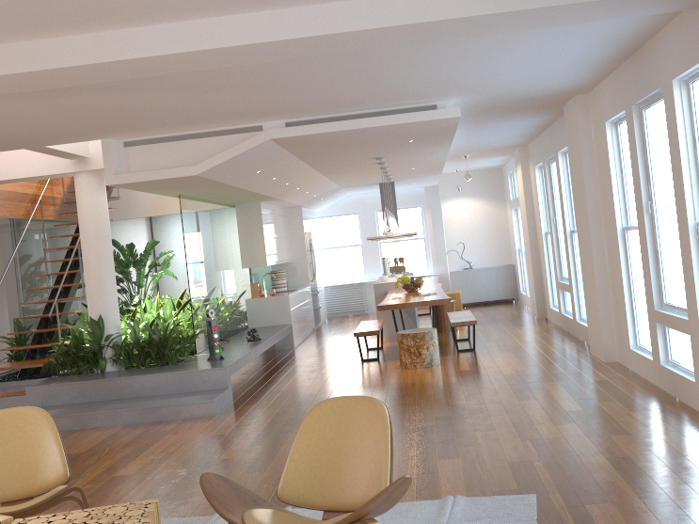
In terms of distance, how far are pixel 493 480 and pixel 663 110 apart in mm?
3126

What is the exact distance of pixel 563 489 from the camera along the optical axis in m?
4.53

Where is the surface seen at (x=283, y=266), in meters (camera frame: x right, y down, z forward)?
(-1.20, 0.08, 15.26)

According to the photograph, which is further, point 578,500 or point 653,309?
point 653,309

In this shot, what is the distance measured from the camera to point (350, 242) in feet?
58.7

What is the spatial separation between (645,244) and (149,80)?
4106mm

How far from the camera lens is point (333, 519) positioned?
10.6ft

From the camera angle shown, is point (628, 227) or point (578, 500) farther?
point (628, 227)

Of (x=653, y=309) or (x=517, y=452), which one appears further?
(x=653, y=309)

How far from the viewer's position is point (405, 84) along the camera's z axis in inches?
266

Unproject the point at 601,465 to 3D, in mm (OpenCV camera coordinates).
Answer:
(1480, 1191, 4899)

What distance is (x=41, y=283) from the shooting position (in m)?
11.5

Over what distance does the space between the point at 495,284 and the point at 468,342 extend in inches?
224

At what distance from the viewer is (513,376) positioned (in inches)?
321

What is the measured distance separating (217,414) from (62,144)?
124 inches

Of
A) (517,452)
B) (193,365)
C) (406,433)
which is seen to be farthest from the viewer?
(193,365)

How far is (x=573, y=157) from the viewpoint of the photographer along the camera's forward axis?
8766 millimetres

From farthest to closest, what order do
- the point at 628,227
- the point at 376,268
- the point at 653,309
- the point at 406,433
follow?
the point at 376,268 → the point at 628,227 → the point at 653,309 → the point at 406,433

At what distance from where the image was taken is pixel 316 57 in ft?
18.1

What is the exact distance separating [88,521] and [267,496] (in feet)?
6.57

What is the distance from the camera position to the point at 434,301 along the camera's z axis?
9868 mm

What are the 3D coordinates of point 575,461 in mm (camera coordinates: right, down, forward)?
(1361, 1201, 5035)

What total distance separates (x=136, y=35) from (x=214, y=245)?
264 inches
